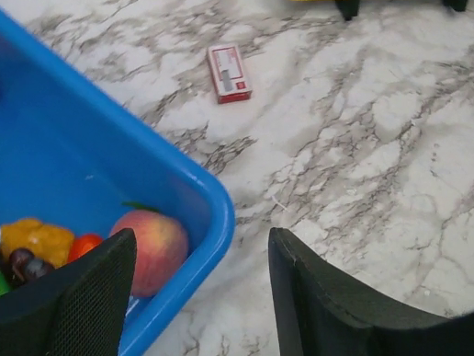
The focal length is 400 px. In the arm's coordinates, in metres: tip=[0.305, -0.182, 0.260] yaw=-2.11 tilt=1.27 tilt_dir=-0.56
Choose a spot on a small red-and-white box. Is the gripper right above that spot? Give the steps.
Small red-and-white box: pixel (224, 57)
Spot straight below the gripper: (199, 285)
Gap right in the image ~ 0.026 m
Gap up in the image ~ 0.272 m
Image right, in the arm's axes = (cos(yaw), sin(yaw)) = (cos(-2.11), sin(-2.11)) = (-0.513, -0.858)
Image up, in the arm's axes = (-sin(yaw), cos(yaw)) = (0.858, -0.513)
Move = gap right * image right + gap up * image up = 0.026 * (-0.513, -0.858) + 0.272 * (0.858, -0.513) = (0.220, -0.162) m
New position = tip + move = (0.305, -0.182) + (0.220, -0.162) = (0.525, -0.344) m
Length of the move = sqrt(0.220**2 + (-0.162)**2) = 0.273 m
Lined up (within 0.02 m)? 0.273 >= 0.02, so no
